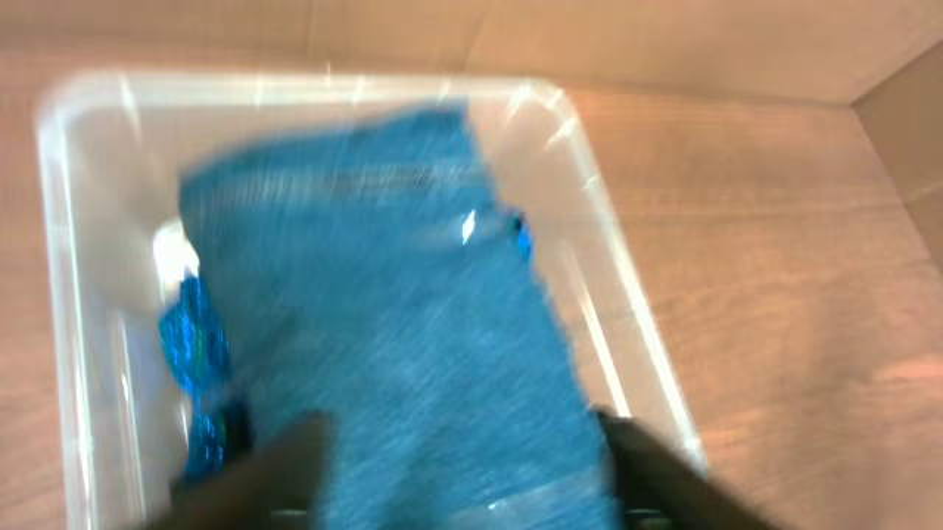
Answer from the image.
[request] What's the left-right separation from the fingertips to the container @ <133, 124>? Use m.
[reply] left by 0.155 m
[request] Compute the lateral displacement of the blue fabric @ <355, 234> from the center of the fingertips. Use m.
[reply] left by 0.059 m
[request] how far till the fingertips are even with the blue fabric @ <355, 234>
Use m.
[reply] 0.153 m
[request] how far is the container @ <133, 124> off the gripper line vertically in the hand cam
Use m.
[reply] up by 0.035 m
[request] The container @ <133, 124>: how far in front of the fingers, along the direction the hand points? Use m.
[reply] 0.152 m
